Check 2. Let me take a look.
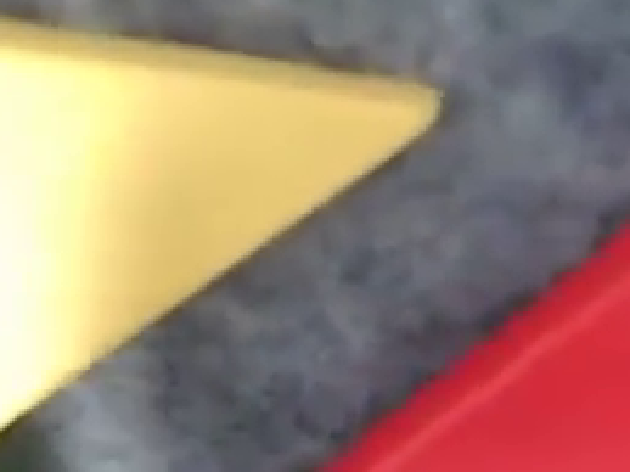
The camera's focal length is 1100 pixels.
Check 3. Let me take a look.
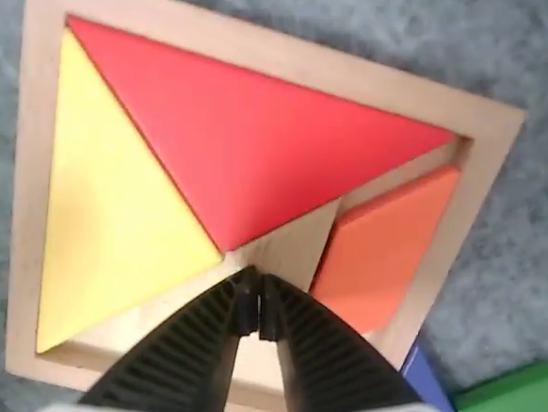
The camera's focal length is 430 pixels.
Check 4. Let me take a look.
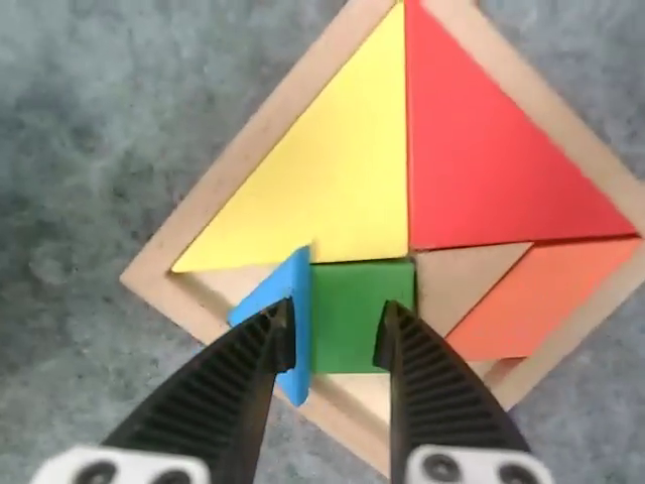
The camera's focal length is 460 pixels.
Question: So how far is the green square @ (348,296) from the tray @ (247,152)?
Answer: Somewhere around 5.1 centimetres.

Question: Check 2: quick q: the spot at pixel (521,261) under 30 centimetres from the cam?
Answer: Yes

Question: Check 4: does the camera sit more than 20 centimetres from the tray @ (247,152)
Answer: No

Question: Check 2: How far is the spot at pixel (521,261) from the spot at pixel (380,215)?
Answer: That's roughly 1.4 centimetres.

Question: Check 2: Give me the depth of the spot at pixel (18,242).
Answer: 9.3 centimetres, roughly.

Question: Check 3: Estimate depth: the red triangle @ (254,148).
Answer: Roughly 10.9 centimetres.

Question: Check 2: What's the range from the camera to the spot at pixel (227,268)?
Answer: It's roughly 10.3 centimetres from the lens.

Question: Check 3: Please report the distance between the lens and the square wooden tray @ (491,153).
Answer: 10.8 centimetres.

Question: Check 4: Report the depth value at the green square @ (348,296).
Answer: Close to 13.5 centimetres.

